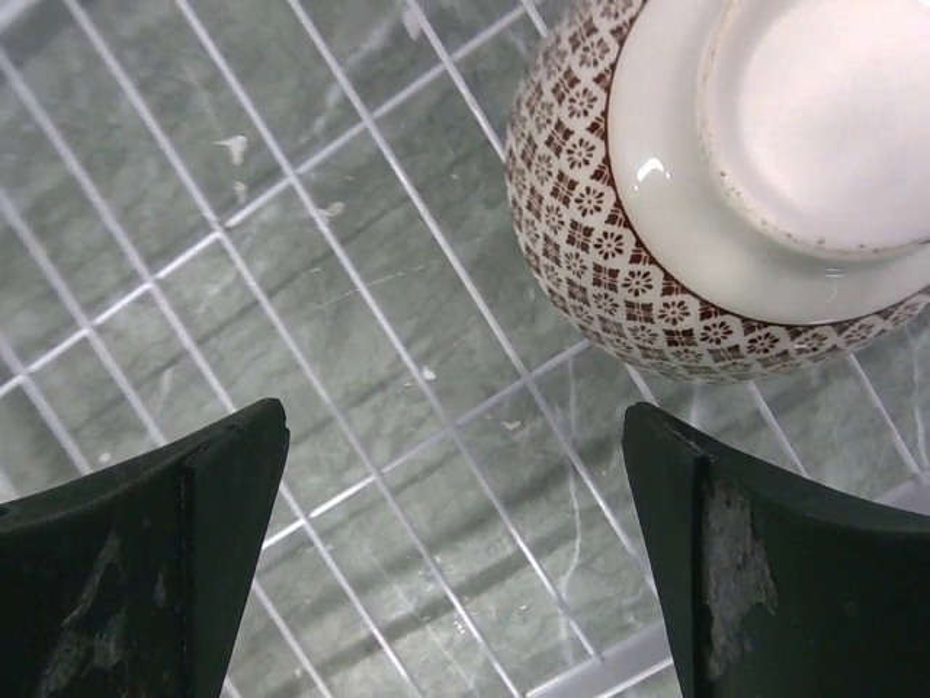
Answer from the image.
The round brown-patterned ceramic bowl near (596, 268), left of the hand or right of it?
Answer:
right
